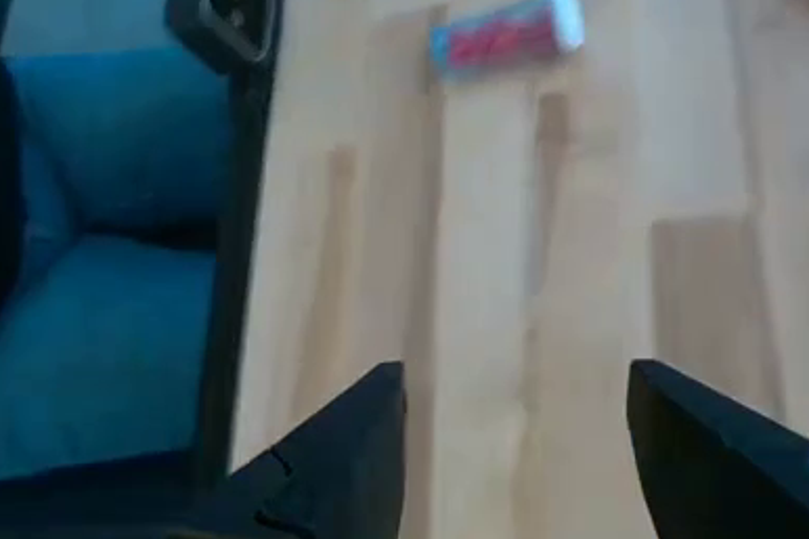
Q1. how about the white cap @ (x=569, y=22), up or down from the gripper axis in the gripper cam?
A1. up

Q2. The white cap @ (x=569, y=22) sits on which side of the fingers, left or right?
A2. right

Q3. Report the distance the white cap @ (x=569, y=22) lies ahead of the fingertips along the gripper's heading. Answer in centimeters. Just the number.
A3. 21.3

